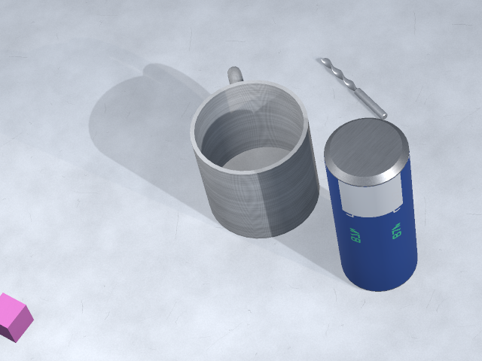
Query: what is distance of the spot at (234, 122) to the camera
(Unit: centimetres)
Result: 99.1 centimetres.
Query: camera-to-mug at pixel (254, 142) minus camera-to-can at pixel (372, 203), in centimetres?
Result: The gap is 16.8 centimetres.
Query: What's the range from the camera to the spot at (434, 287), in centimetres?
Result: About 93.3 centimetres.
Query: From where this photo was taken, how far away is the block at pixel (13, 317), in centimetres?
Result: Close to 94.4 centimetres.
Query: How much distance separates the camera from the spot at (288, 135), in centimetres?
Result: Approximately 99.8 centimetres.
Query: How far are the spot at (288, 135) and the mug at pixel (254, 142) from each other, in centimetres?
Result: Approximately 3.0 centimetres.
